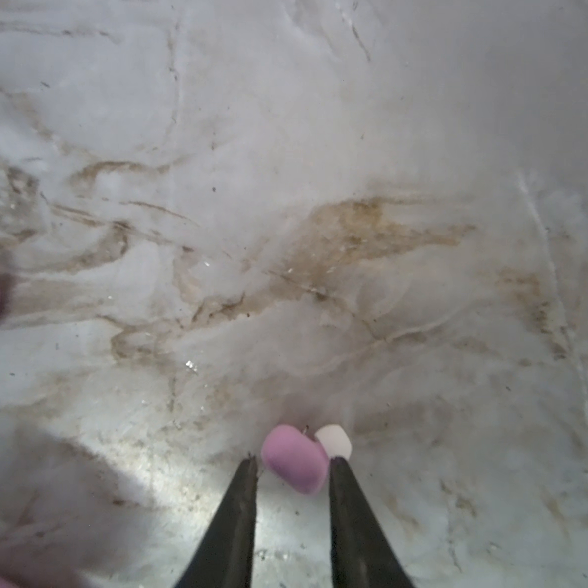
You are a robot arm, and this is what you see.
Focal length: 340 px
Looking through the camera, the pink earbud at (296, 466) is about 10 cm away.
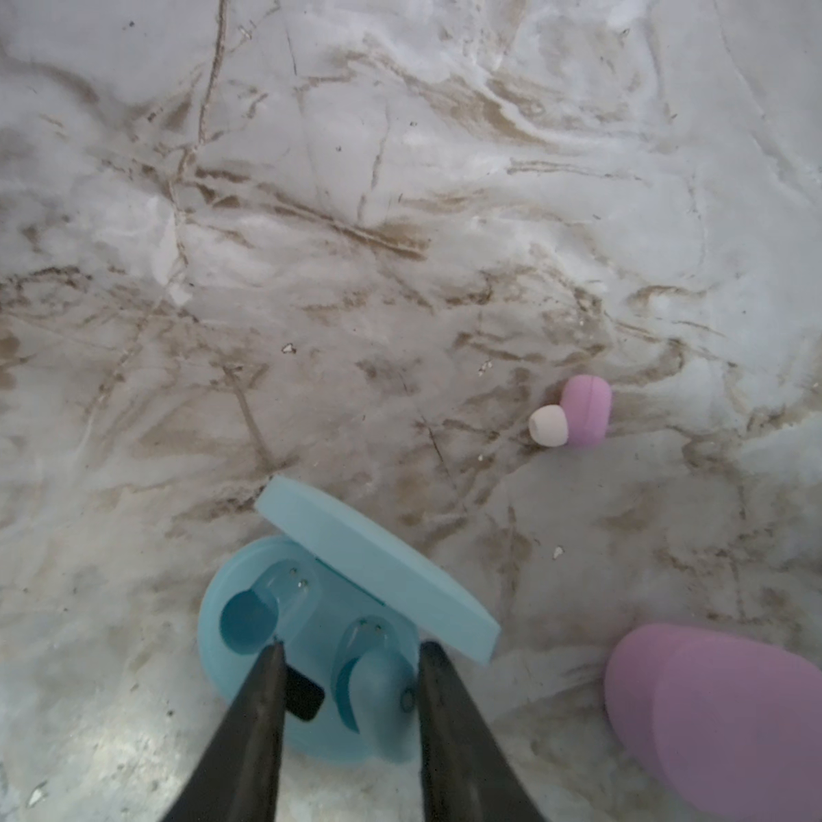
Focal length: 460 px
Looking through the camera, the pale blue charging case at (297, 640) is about 11 cm away.
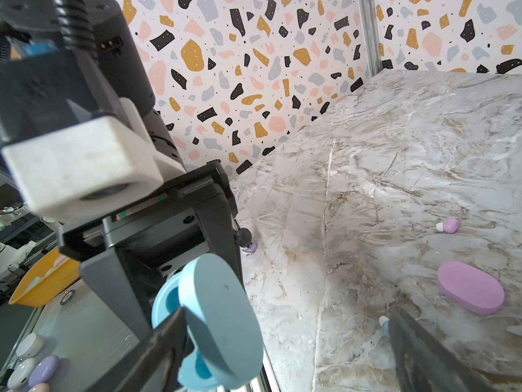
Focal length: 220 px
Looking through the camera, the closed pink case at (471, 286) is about 24 cm away.
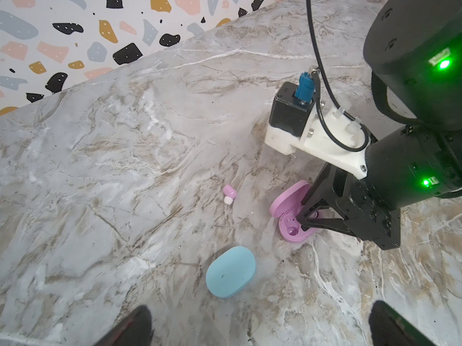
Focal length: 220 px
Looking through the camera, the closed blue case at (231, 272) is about 24 cm away.
